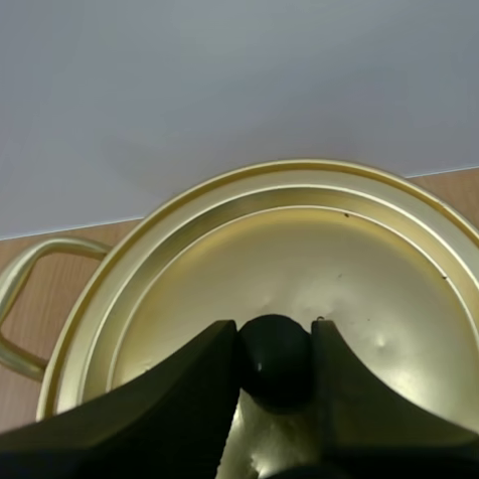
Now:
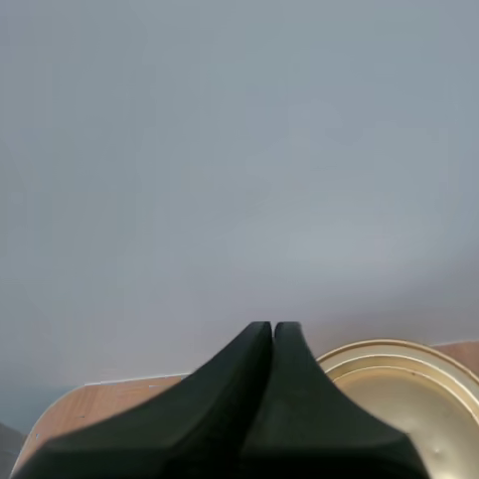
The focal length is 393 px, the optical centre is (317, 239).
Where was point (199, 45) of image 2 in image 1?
out of view
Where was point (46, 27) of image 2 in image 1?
out of view
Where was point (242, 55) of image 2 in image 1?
out of view
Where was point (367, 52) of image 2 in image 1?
out of view
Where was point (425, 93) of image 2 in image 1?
out of view
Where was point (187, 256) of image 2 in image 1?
out of view
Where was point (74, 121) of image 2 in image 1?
out of view
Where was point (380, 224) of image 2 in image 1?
out of view
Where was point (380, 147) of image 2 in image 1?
out of view
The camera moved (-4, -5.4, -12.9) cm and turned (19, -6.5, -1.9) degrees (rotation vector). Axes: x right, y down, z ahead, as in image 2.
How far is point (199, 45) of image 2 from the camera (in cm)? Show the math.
In image 1: out of view, so can't triangulate
Depth ≈ 16.7 cm
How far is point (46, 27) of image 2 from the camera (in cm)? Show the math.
In image 1: out of view, so can't triangulate
Depth ≈ 15.7 cm
